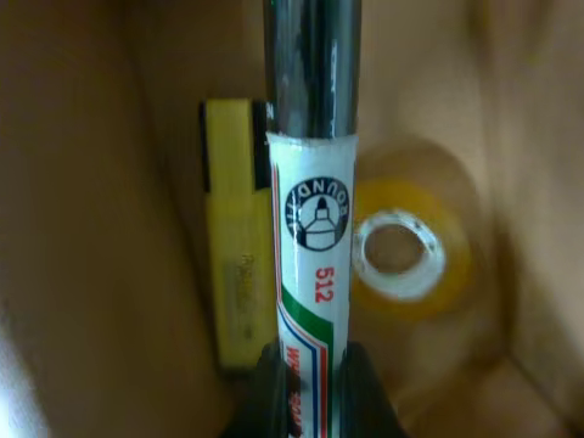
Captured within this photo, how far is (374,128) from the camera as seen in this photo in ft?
0.529

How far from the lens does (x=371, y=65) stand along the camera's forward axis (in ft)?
0.511

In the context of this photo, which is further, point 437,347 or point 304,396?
point 437,347

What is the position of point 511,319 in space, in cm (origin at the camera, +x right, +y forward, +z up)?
(10.0, 17.3, -4.6)

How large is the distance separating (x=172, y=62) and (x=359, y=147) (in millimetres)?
83

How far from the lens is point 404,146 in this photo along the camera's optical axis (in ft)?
0.532

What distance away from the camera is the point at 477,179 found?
6.42 inches

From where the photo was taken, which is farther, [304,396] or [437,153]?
[437,153]

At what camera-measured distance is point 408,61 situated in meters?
0.155

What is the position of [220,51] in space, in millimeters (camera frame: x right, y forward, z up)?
(-28, 158, 67)

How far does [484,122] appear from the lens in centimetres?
15.8

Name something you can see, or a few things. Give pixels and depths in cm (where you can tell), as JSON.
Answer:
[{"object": "yellow highlighter", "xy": [235, 243], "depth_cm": 16.1}, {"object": "black cap", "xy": [313, 67]}]

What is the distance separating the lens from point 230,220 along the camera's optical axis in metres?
0.158

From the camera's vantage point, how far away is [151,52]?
6.26 inches

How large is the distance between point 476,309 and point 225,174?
0.127 metres

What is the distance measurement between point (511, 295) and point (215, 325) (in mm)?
132

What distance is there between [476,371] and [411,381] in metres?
0.031

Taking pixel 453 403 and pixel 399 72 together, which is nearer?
pixel 399 72
